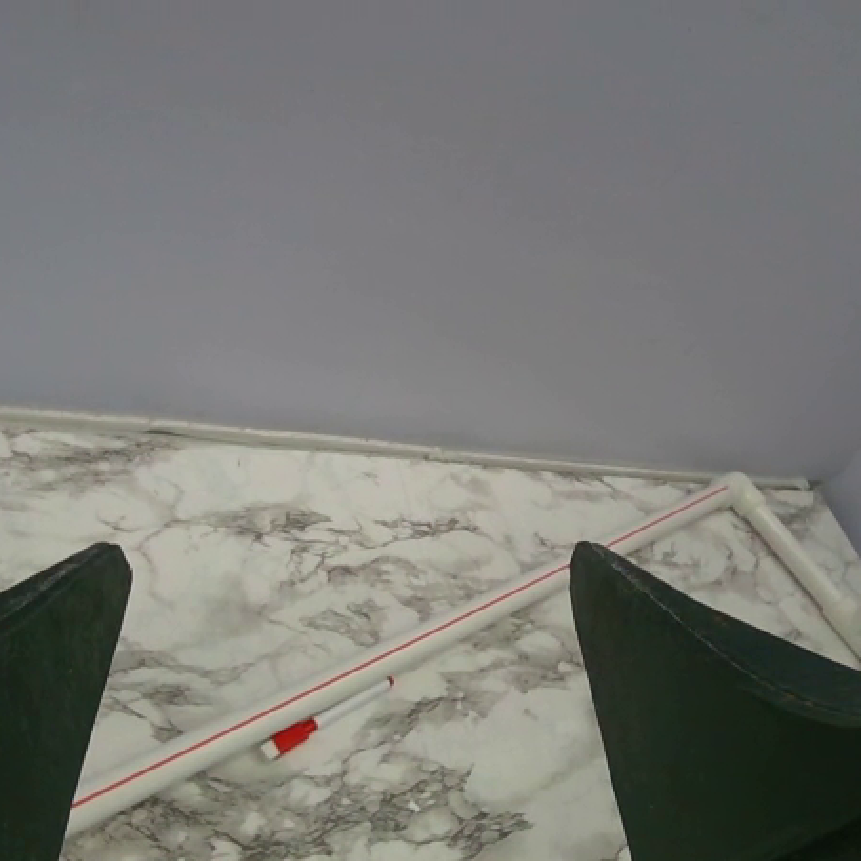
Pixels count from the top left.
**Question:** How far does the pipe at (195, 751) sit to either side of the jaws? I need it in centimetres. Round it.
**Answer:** 11 to the left

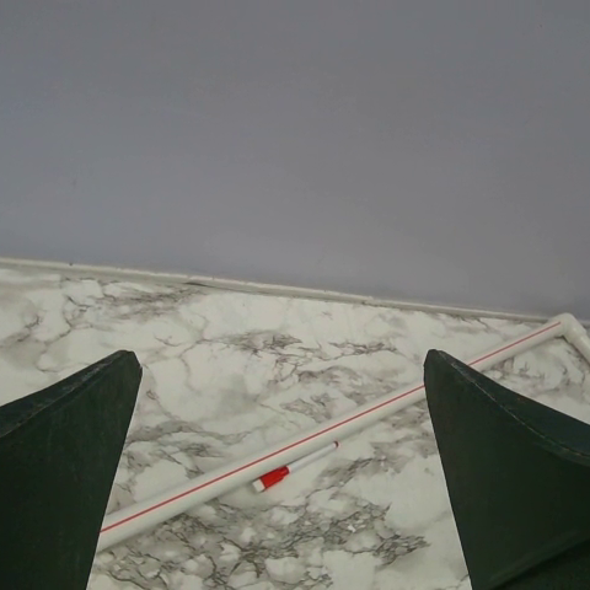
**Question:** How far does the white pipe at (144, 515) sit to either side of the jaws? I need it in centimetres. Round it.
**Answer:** 13 to the left

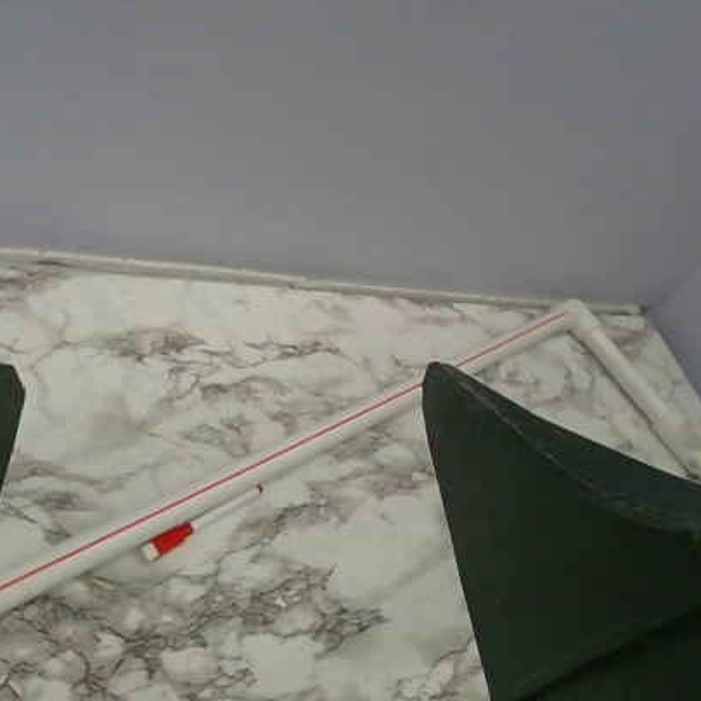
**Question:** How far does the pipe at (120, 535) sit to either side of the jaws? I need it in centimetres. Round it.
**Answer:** 8 to the left

